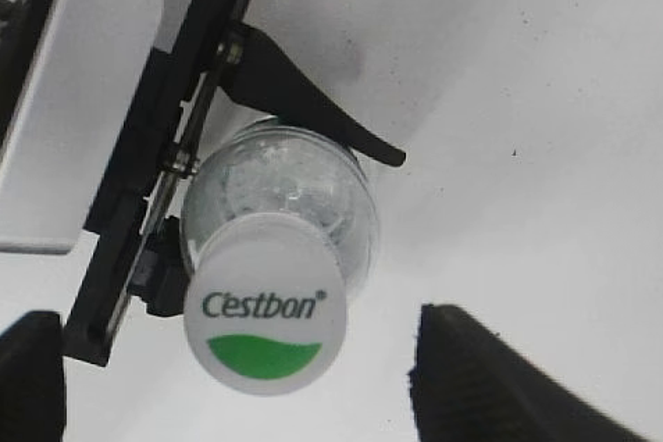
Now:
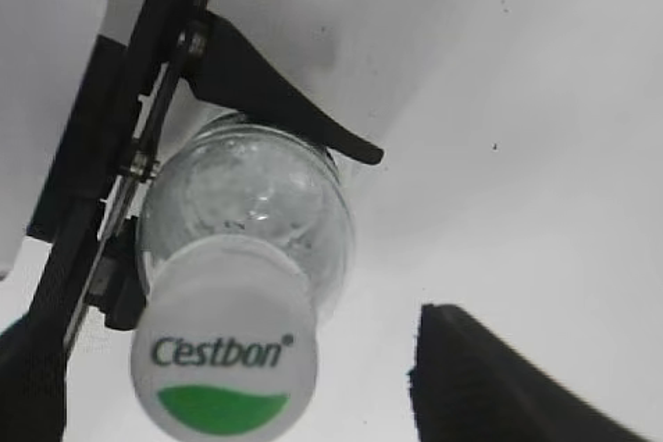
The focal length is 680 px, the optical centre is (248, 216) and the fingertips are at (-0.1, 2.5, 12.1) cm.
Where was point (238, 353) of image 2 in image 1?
[277, 307]
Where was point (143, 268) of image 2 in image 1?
[188, 252]
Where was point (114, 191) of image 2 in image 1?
[156, 189]
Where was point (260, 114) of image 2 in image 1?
[291, 117]
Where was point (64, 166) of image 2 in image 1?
[118, 161]
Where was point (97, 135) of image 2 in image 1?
[145, 136]
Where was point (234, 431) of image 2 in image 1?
[272, 376]
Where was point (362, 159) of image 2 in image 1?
[386, 161]
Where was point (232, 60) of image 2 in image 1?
[266, 68]
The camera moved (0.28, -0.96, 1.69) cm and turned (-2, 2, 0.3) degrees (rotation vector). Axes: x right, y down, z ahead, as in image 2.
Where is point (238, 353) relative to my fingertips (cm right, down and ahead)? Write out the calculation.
Same point in image 1: (277, 307)
Lens distortion: small
Without the rotation = (277, 307) rotated by (2, -2, -0.3) degrees = (254, 283)
Parallax in y = 283 − 353 = -70 px
Pixels from centre = 283 − 216 = 67 px
Depth = (focal length × move down − pixels from centre × move ahead) ÷ parallax = (680 × (-0.96) − 67 × 1.69) ÷ (-70) = (-652.8 − 113.23) ÷ (-70) = -766.03 ÷ (-70) = 10.9 cm
Right of the camera = (x − centre x) × depth ÷ focal length = (238 − 248) × 10.9 ÷ 680 = -0.2 cm
Down from the camera = (y − centre y) × depth ÷ focal length = (353 − 216) × 10.9 ÷ 680 = 2.2 cm
Offset = (right, down, depth) − fingertips = (-0.2, 2.2, 10.9) − (-0.1, 2.5, 12.1) = (-0.1, -0.3, -1.2) cm
Between the fingers? yes
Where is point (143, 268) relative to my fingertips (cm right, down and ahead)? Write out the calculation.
Same point in image 1: (188, 252)
Lens distortion: small
Without the rotation = (188, 252) rotated by (2, -2, -0.3) degrees = (164, 229)
Parallax in y = 229 − 268 = -39 px
Pixels from centre = 229 − 216 = 13 px
Depth = (focal length × move down − pixels from centre × move ahead) ÷ parallax = (680 × (-0.96) − 13 × 1.69) ÷ (-39) = (-652.8 − 21.97) ÷ (-39) = -674.77 ÷ (-39) = 17.3 cm
Right of the camera = (x − centre x) × depth ÷ focal length = (143 − 248) × 17.3 ÷ 680 = -2.7 cm
Down from the camera = (y − centre y) × depth ÷ focal length = (268 − 216) × 17.3 ÷ 680 = 1.3 cm
Offset = (right, down, depth) − fingertips = (-2.7, 1.3, 17.3) − (-0.1, 2.5, 12.1) = (-2.6, -1.2, 5.2) cm
Between the fingers? no
